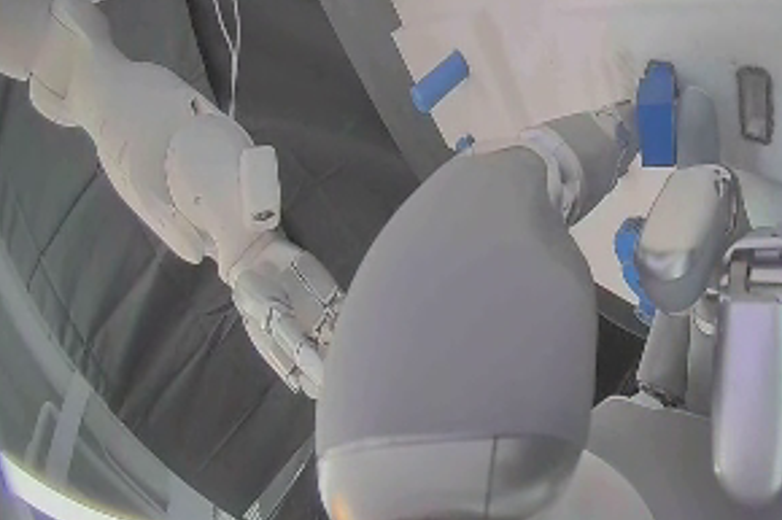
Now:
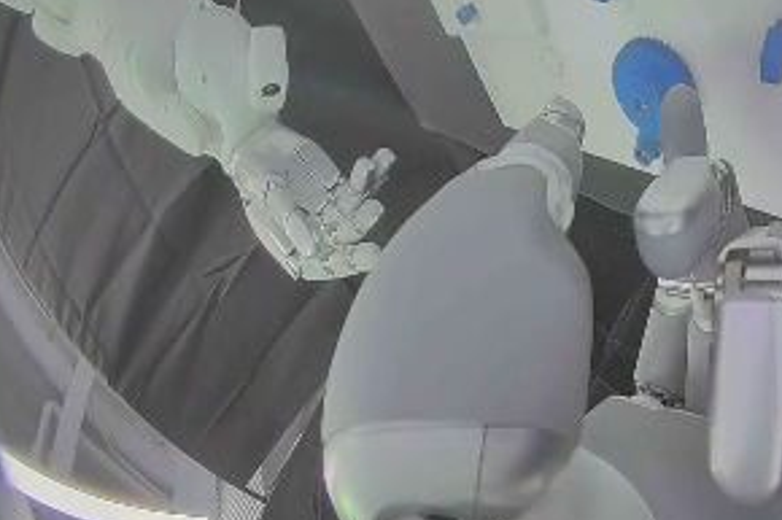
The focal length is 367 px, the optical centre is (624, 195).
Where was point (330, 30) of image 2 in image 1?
[338, 80]
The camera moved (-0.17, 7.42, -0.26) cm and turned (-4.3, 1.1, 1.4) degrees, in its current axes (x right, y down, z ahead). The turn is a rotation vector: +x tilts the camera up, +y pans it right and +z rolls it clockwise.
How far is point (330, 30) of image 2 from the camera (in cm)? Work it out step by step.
In image 1: (338, 80)
Lens distortion: too large to triangulate
Depth ≈ 85.1 cm
